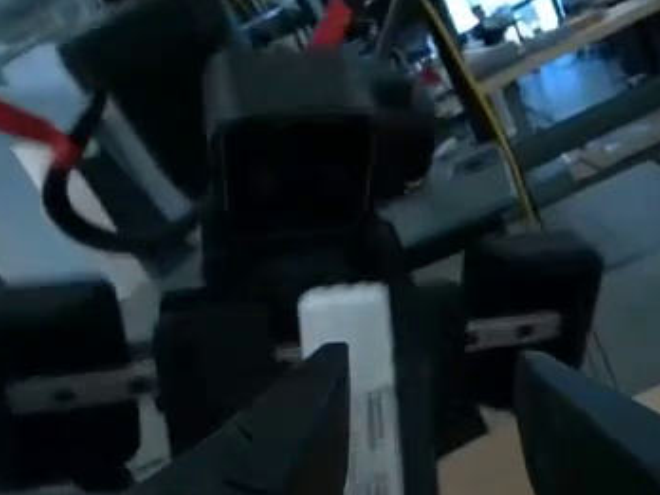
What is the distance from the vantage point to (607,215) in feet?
9.74

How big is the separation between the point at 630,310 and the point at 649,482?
2.36 meters

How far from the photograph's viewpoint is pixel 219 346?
164 millimetres

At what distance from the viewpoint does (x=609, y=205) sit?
10.002 feet

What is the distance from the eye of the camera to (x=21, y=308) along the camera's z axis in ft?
0.55

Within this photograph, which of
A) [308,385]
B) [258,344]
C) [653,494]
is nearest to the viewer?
[653,494]

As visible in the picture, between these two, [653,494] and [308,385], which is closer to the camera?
[653,494]

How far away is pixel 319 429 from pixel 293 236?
113 mm

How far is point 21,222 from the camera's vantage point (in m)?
4.76

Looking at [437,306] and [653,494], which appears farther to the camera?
[437,306]

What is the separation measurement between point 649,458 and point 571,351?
151 mm

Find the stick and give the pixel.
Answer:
(357, 395)

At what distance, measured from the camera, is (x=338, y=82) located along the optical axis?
0.566ft

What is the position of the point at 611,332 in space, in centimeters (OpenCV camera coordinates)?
(99.3, 30.0, 208.9)

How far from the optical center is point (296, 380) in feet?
0.29

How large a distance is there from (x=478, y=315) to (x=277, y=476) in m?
0.14

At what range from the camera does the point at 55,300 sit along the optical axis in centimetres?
17.0

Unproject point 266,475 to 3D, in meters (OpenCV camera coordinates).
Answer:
(-0.006, 0.023, 0.062)
